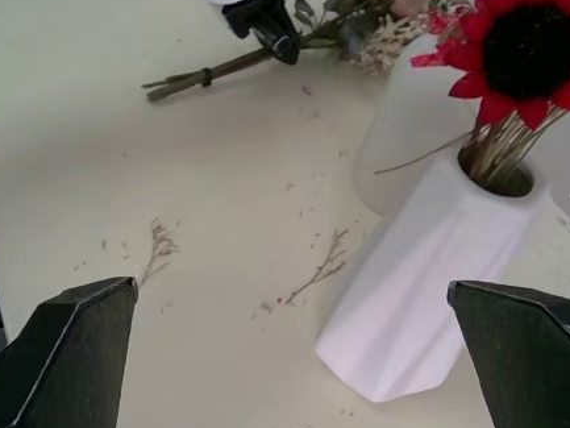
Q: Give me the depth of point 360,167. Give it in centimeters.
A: 38.1 centimeters
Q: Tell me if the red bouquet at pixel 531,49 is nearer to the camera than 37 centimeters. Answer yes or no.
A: Yes
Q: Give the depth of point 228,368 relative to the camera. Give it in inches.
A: 11.2 inches
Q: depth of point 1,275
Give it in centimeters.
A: 29.8 centimeters
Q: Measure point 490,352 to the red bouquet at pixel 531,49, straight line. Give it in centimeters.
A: 11.1 centimeters
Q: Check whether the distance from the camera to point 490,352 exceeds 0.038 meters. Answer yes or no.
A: Yes
